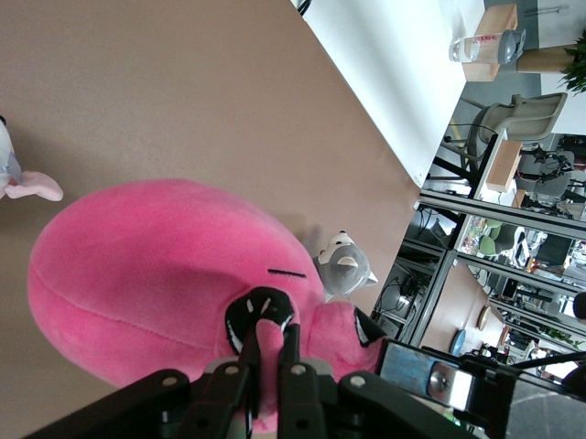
Say the depth of the spot at <56, 259>. 17.4 centimetres.
Guess how far the toy seen at <166, 265> is from the lens. (Use 'n/a' if it's out of view.) 18.1 centimetres.
